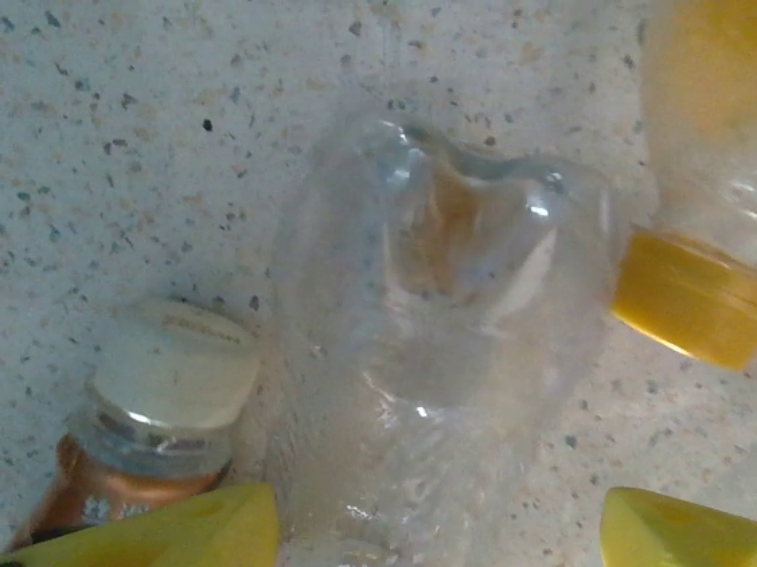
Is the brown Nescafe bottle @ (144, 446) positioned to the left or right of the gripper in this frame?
Aligning the TCP with the brown Nescafe bottle @ (144, 446) requires a shift to the left.

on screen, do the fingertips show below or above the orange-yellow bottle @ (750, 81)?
In the shot, the fingertips are below the orange-yellow bottle @ (750, 81).

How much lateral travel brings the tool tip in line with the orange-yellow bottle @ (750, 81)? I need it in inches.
I need to move sideways to line up with the orange-yellow bottle @ (750, 81), and the move is 3 in to the right.

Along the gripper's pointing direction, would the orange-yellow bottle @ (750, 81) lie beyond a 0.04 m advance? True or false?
True

